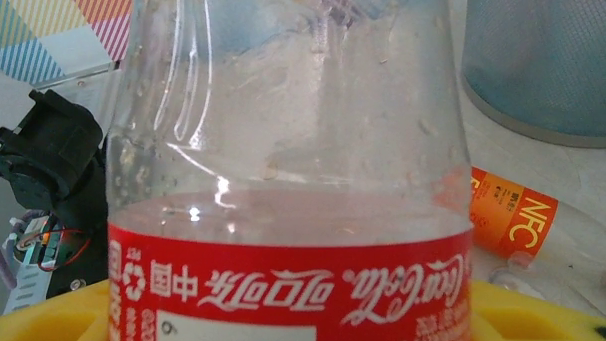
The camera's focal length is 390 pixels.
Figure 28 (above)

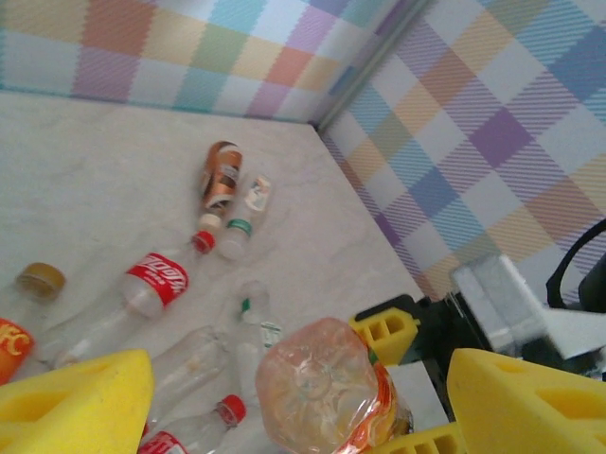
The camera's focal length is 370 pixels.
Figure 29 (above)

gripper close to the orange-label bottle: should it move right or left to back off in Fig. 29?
right
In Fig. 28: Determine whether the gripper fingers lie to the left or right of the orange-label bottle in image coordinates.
left
